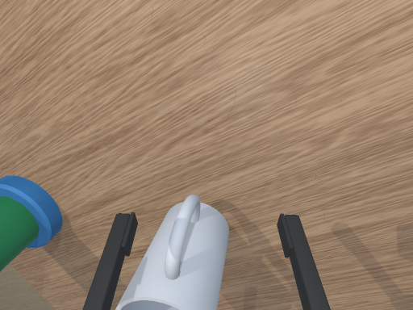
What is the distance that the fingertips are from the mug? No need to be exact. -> 0.06m
